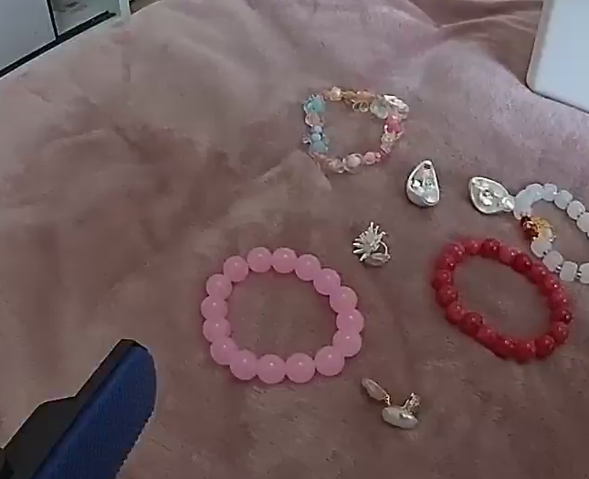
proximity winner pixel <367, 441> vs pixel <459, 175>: Pixel <367, 441>
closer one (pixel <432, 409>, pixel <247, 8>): Pixel <432, 409>
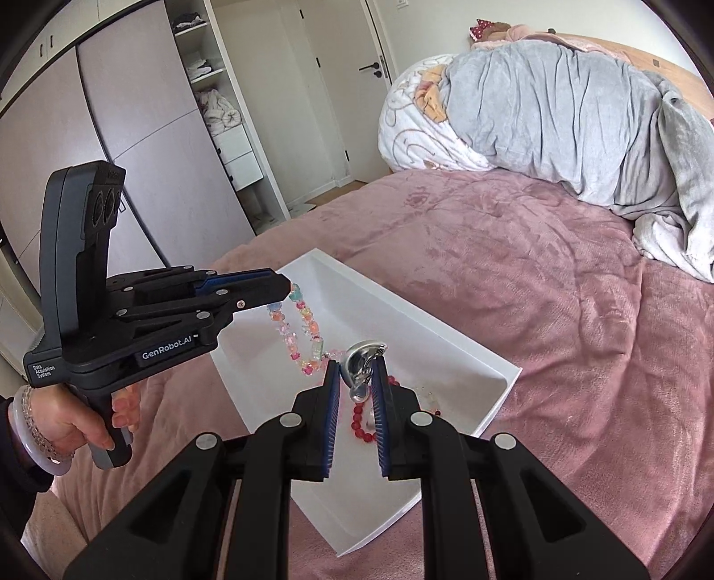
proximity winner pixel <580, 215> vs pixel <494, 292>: Pixel <494, 292>
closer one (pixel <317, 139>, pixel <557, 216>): Pixel <557, 216>
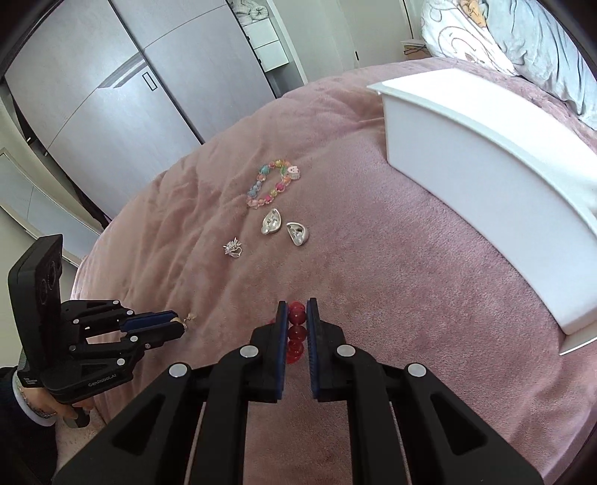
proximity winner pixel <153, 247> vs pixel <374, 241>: Pixel <374, 241>
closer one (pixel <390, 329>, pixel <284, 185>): Pixel <390, 329>
